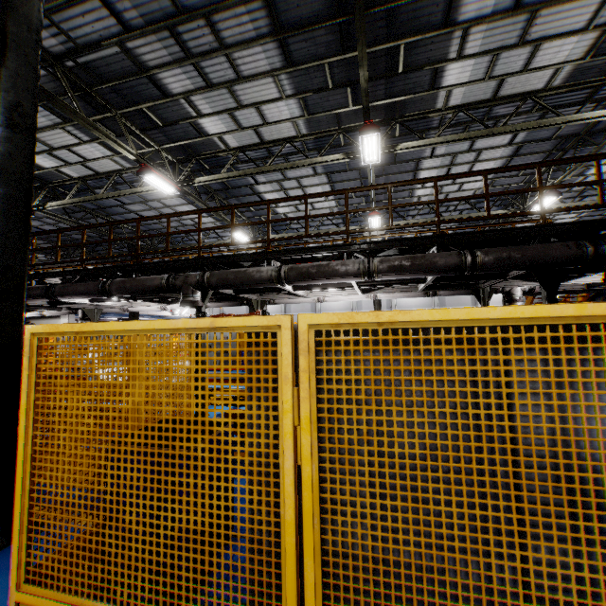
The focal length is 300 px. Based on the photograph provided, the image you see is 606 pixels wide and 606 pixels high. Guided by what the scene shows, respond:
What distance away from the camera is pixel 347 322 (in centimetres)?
159

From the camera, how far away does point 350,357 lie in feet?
5.25

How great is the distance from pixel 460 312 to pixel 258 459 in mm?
1320

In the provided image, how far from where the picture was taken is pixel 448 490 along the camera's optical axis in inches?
60.1

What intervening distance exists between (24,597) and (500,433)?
10.1 ft

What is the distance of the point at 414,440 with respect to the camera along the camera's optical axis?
149 cm

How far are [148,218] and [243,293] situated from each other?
3499 mm

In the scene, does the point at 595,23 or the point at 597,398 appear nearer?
the point at 597,398

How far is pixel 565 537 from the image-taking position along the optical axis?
4.57 feet

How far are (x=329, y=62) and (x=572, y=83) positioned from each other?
7.25m

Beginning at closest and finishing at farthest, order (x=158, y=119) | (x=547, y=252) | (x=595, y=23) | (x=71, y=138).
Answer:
(x=547, y=252) < (x=595, y=23) < (x=158, y=119) < (x=71, y=138)

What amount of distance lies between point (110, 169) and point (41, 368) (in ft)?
45.1

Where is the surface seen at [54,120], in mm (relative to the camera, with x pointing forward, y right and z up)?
(9883, -8107, 5945)

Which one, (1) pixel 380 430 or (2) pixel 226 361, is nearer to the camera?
(1) pixel 380 430

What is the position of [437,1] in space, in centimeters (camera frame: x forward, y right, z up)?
(657, 292, 654)

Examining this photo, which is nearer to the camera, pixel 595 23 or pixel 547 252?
pixel 547 252

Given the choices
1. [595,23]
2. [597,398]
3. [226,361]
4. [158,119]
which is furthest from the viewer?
[226,361]

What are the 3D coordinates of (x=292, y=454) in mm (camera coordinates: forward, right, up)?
(1605, -58, -805)

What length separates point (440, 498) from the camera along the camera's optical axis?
1.53m

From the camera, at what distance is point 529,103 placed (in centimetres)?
967

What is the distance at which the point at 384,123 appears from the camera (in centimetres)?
1018

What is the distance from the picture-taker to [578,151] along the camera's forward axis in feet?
40.7

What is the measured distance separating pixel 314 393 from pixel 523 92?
39.9 feet
